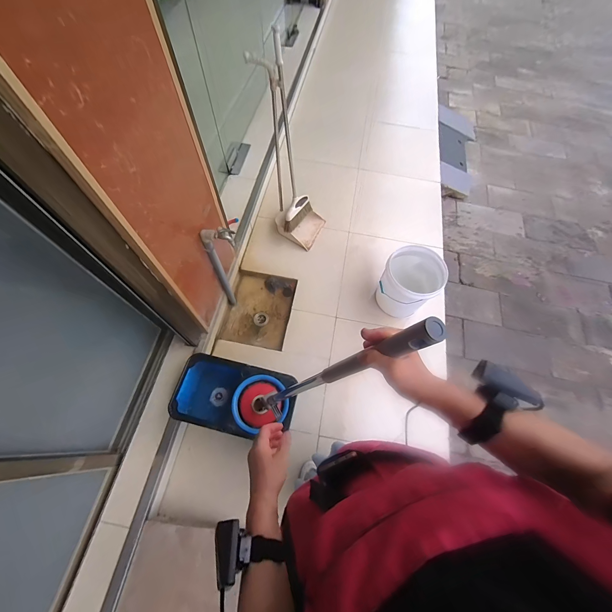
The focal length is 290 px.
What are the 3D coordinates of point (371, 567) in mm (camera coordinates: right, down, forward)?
(56, 222, 242)

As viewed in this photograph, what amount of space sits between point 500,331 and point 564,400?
0.406 metres

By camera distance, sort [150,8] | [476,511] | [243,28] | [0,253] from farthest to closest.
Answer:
[243,28] > [0,253] > [150,8] > [476,511]

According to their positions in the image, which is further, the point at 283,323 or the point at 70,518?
the point at 283,323

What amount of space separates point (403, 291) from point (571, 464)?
106.1cm

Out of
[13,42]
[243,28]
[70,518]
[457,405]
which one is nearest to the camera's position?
[457,405]

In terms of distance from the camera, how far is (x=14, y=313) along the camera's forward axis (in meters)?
1.492

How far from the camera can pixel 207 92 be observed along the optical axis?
4.244 ft

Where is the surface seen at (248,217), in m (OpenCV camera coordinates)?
(-0.333, -0.516, 1.662)

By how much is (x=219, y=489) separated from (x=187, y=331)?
2.160 feet

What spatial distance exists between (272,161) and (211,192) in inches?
24.25

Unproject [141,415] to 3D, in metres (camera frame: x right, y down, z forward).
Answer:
(-0.679, 0.455, 1.180)

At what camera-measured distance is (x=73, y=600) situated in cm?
85.6

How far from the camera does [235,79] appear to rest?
1.990 m

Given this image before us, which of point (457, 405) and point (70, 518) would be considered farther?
point (70, 518)

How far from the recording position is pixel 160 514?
1.057 meters

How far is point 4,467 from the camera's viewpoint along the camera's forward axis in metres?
0.843

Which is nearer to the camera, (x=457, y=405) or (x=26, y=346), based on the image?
(x=457, y=405)

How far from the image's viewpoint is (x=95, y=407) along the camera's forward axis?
1707mm

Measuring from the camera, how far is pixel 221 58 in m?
1.922

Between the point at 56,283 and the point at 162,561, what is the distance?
1601 mm

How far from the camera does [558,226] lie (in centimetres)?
188.0

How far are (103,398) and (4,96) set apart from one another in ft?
5.932
